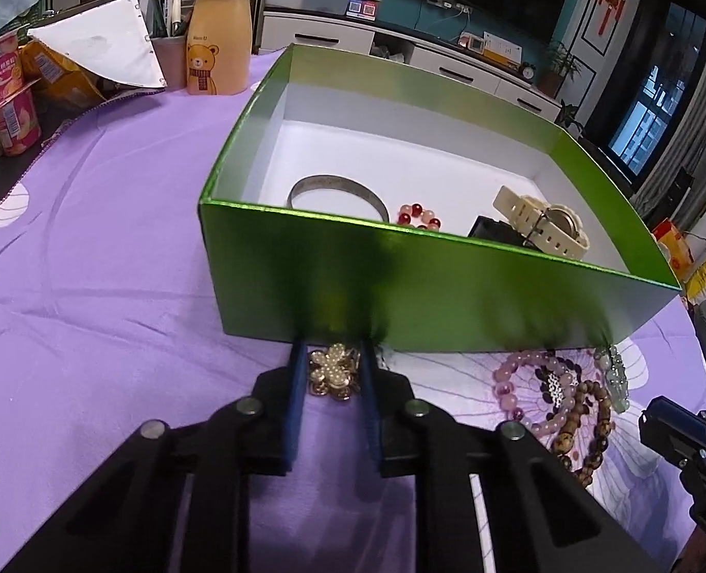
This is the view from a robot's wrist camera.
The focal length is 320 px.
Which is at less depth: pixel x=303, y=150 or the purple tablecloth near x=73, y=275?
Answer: the purple tablecloth near x=73, y=275
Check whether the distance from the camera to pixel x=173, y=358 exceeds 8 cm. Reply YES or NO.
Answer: YES
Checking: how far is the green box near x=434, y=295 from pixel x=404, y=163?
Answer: 17.2 cm
